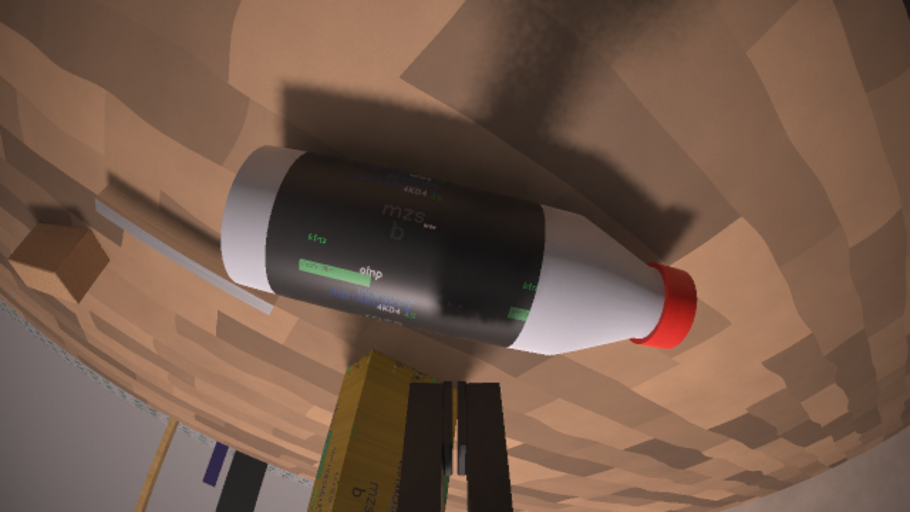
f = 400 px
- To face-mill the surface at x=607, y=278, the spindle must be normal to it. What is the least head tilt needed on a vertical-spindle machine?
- 60 deg
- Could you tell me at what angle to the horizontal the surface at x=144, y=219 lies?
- 89 deg
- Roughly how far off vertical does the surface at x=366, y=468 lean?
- 0 deg
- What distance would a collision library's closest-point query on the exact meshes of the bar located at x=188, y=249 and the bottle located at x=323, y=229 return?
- 4 cm
